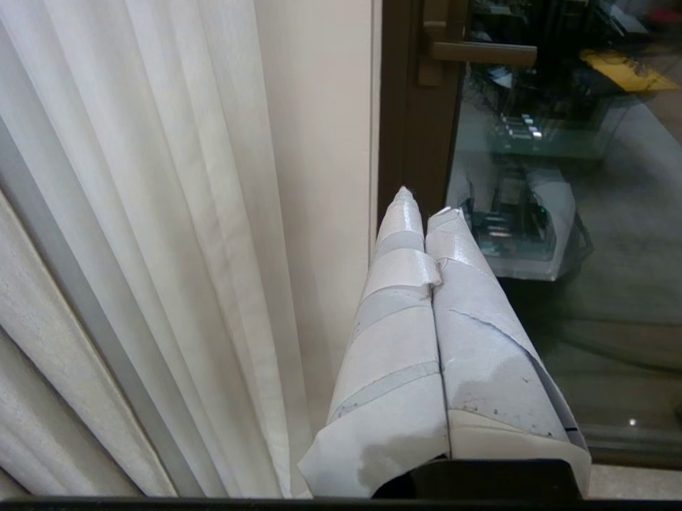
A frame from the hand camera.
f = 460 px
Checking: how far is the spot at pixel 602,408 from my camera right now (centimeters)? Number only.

98.8

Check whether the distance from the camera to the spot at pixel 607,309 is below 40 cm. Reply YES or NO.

NO.

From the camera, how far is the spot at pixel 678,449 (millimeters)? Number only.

1042

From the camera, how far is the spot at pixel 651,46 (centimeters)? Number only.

49.6

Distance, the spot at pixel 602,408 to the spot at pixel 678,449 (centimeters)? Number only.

27.6

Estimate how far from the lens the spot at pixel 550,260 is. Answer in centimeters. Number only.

75.1

